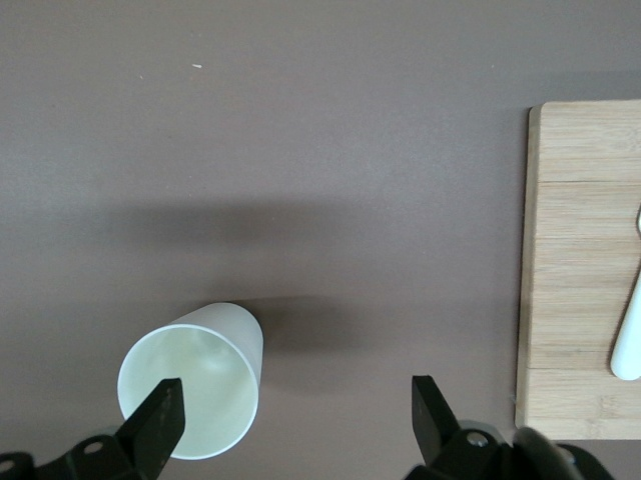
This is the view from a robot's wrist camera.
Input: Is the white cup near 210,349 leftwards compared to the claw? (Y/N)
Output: Y
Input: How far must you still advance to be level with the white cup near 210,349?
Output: Roughly 11.8 cm
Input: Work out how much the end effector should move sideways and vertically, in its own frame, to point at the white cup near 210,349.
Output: Left by 7.0 cm, then down by 3.3 cm
